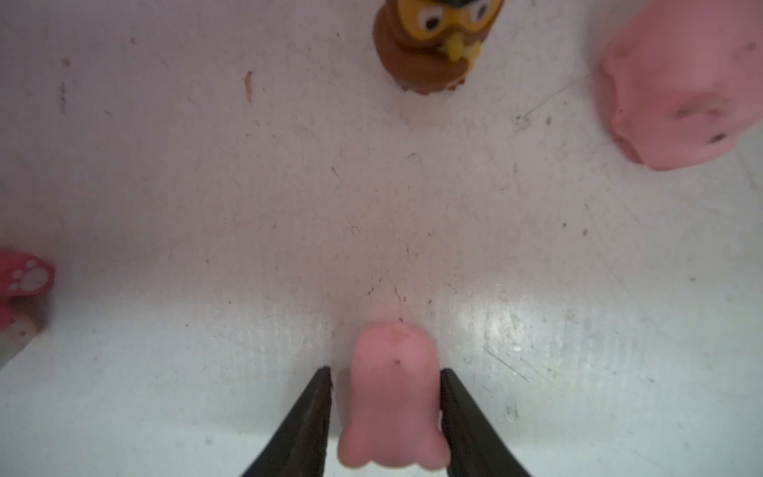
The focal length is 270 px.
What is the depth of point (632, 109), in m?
0.077
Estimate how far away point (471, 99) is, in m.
0.089
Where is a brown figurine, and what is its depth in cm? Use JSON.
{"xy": [430, 35], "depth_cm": 5.9}
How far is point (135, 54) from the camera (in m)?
0.092
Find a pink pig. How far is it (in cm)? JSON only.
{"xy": [682, 65], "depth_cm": 6.8}
